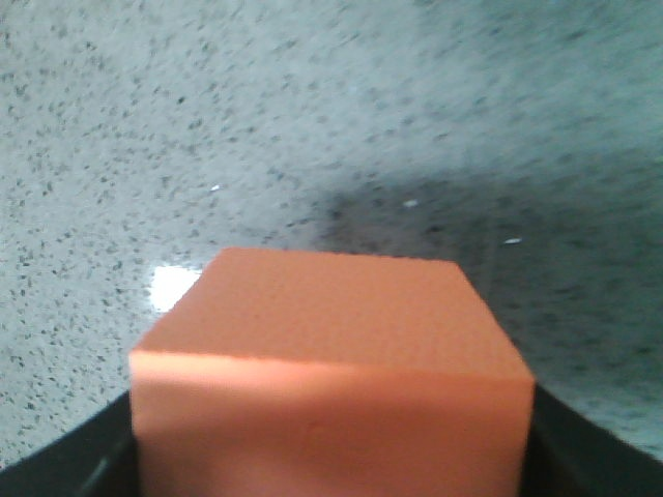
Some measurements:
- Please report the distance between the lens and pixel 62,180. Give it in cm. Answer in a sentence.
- Pixel 62,180 has a depth from the camera of 18.5 centimetres.
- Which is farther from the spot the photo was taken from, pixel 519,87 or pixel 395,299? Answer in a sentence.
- Measured from the camera, the farther of pixel 519,87 and pixel 395,299 is pixel 519,87.
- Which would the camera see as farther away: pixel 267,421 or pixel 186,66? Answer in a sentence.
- Out of pixel 267,421 and pixel 186,66, the one further from the camera is pixel 186,66.
